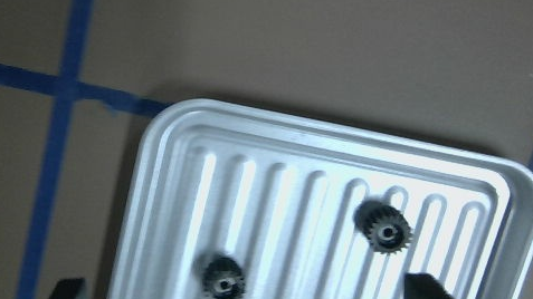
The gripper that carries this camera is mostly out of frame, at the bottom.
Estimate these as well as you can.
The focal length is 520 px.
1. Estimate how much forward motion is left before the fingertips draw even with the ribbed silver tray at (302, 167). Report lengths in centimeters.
approximately 9.5 cm
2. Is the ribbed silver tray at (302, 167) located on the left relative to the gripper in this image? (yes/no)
no
